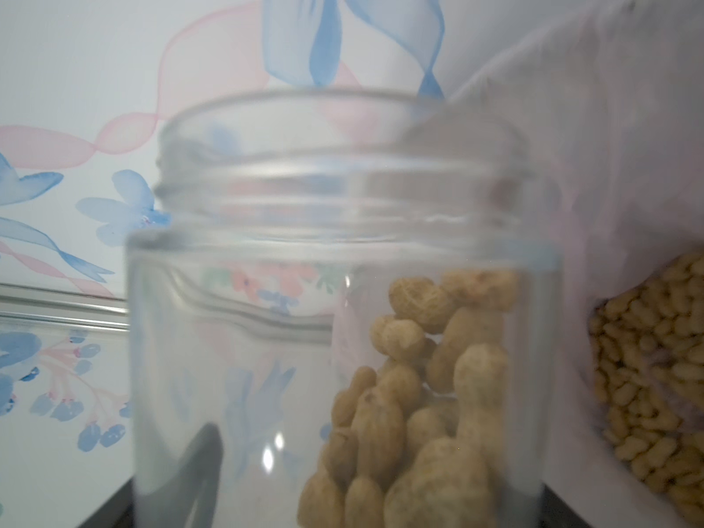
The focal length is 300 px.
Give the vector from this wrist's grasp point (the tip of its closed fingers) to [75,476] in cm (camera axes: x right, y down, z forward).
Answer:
(-28.9, 16.0, 19.7)

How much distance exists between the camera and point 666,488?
0.272 metres

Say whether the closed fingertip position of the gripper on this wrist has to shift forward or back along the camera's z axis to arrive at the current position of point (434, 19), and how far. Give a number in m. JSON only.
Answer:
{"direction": "forward", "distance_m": 0.090}

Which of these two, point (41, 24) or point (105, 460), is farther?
point (105, 460)

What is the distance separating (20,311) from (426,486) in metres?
0.511

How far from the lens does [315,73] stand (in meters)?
0.201

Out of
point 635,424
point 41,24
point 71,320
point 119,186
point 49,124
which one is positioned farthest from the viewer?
point 71,320

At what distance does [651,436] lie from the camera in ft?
0.930

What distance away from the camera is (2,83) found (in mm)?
185

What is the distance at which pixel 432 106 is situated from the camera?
0.751 ft

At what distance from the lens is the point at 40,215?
10.64 inches

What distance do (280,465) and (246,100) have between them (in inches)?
8.62

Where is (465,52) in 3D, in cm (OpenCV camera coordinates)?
(7.3, -12.9, 19.9)

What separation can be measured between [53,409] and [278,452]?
292 millimetres

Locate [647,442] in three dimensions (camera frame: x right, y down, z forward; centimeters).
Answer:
(26.9, 15.2, 28.5)

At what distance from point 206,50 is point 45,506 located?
16.63 inches

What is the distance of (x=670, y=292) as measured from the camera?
27.6 cm

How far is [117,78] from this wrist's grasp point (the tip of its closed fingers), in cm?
24.8

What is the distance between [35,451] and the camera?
0.289 metres

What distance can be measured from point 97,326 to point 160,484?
0.431 metres

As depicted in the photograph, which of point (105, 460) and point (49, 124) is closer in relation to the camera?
point (49, 124)

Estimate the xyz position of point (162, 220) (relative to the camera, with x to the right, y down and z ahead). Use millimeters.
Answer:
(-195, -41, 291)

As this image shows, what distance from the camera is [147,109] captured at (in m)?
0.209

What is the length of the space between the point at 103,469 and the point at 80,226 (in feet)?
0.817

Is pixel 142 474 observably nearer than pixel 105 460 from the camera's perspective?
Yes

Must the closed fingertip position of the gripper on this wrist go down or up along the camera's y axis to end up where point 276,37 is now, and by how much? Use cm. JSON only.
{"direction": "up", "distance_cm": 18.4}

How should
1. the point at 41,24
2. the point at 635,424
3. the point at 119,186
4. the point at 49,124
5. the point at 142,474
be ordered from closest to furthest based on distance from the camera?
1. the point at 142,474
2. the point at 41,24
3. the point at 49,124
4. the point at 119,186
5. the point at 635,424
